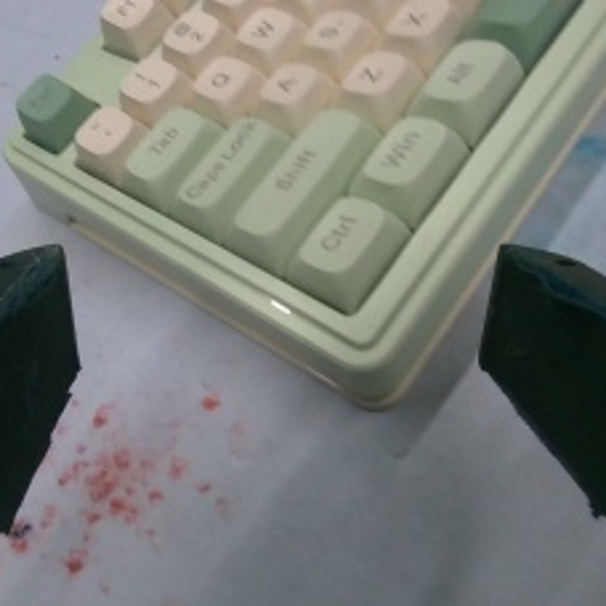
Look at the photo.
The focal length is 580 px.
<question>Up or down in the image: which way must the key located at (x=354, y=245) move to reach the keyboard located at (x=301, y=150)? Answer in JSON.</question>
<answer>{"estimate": "up"}</answer>
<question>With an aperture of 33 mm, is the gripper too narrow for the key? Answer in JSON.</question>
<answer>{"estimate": false}</answer>
